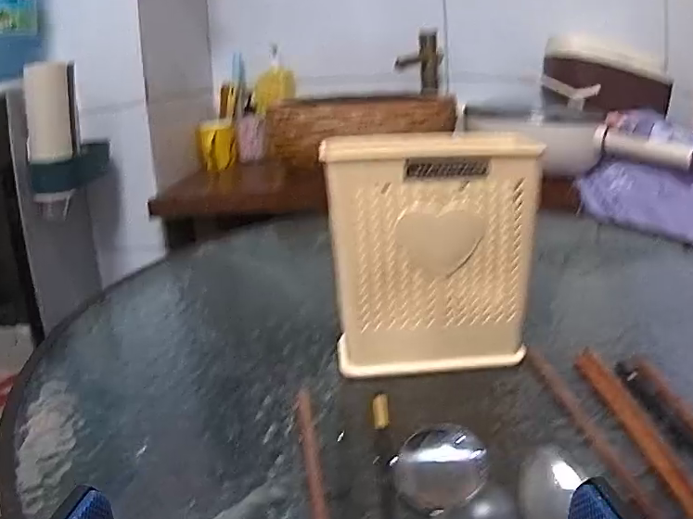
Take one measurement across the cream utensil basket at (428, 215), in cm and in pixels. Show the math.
True span ≈ 13.3 cm
Opposite edges: (333, 257), (532, 251)
Span in pixels = √((532 - 333)² + (257 - 251)²) = 199 px
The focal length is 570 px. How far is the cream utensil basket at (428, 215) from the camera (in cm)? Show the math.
Depth = focal length · true span / span in pixels = 570 · 13.3 / 199 = 38.1 cm
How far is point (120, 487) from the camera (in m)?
0.302
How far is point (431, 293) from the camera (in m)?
0.378
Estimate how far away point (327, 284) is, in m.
0.570
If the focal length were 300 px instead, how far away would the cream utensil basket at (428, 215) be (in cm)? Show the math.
Depth = focal length · true span / span in pixels = 300 · 13.3 / 199 = 20.1 cm
